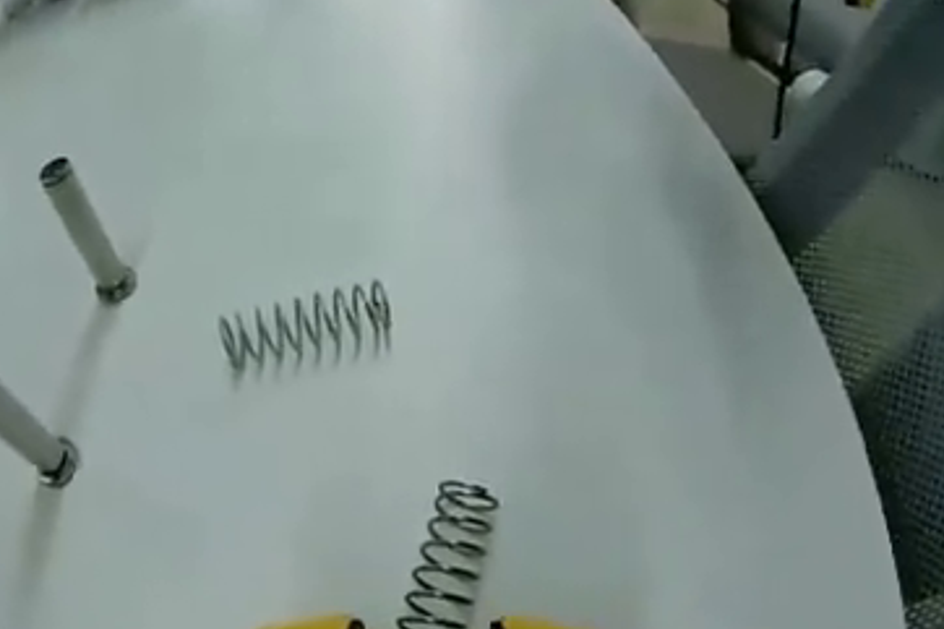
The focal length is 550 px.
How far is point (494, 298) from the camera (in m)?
0.179
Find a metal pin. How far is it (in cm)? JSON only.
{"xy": [116, 280], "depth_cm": 17.9}
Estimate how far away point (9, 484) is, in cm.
13.9
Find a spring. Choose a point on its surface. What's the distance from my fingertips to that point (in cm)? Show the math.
Where the fingertips would meet: pixel (449, 625), depth ≈ 11.6 cm
Spring: pixel (434, 625), depth ≈ 12.3 cm
Ahead = object depth - fingertip depth = 12.3 - 11.6 = 0.7 cm
Right of the fingertips ≈ -0.4 cm
Down from the fingertips ≈ 0.3 cm
Distance = √(ahead² + right² + down²) = √(0.7² + (-0.4)² + 0.3²) = 0.9 cm
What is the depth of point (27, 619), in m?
0.115
